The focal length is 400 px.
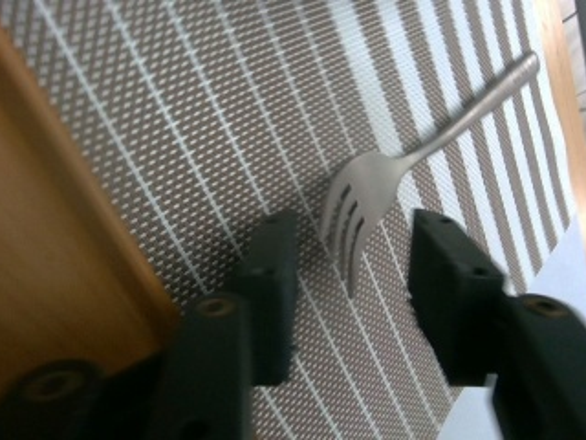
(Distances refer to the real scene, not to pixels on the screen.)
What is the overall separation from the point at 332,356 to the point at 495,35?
0.536 feet

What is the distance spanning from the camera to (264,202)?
0.108m

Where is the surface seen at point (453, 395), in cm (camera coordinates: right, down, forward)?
(6.9, 7.5, 16.6)

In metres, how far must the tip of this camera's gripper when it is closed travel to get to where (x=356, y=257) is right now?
0.020

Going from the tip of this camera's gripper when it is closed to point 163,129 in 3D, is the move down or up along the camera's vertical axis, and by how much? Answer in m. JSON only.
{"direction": "up", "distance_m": 0.027}

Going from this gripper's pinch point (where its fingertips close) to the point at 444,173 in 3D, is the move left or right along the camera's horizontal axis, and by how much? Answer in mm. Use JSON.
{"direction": "right", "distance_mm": 45}

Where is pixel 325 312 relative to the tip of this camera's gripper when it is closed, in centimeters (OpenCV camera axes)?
(-0.6, 2.2, 1.1)

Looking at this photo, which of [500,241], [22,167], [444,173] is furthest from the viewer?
[500,241]

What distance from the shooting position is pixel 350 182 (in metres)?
0.128

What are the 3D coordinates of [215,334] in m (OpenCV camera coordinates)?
(-0.011, 0.017, 0.060)

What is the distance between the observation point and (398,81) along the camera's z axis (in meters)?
0.141

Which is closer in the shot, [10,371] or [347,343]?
[10,371]

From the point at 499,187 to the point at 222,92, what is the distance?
5.73 inches

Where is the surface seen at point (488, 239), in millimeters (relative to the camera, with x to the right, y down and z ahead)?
(92, 9, 182)

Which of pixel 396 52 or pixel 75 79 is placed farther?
pixel 396 52

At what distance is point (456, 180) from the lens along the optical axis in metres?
0.163

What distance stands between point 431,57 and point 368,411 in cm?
13.3

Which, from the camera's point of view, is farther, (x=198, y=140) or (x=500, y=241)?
(x=500, y=241)

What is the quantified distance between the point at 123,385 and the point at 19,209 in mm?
40

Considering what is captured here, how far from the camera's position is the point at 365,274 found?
132 mm

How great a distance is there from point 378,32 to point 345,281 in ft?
0.279

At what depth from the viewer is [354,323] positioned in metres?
0.130

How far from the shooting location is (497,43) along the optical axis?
18.1cm

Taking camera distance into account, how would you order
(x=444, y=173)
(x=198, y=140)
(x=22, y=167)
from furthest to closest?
(x=444, y=173) → (x=198, y=140) → (x=22, y=167)

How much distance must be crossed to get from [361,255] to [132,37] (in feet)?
0.291

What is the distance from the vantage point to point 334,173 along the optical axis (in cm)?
12.5

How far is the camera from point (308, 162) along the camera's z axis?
119 millimetres
